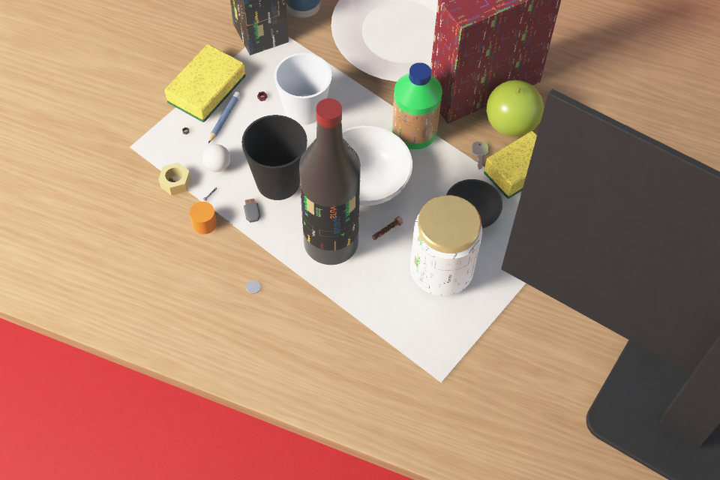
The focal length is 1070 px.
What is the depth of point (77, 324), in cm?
142.0
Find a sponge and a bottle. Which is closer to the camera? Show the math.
Sponge: at (205, 82), depth ~ 158.5 cm
Bottle: at (330, 190), depth ~ 130.7 cm
Depths: 130.7 < 158.5
Closer to the camera: bottle
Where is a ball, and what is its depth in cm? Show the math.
Pixel: (216, 157)
Edges: (216, 144), (216, 172)
Apparent size = 172 - 144 = 28 px
Physical size ~ 3.9 cm
Depth = focal length * physical size / apparent size = 1070 * 3.9 / 28 = 149.0 cm
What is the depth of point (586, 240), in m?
1.18
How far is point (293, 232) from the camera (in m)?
1.49
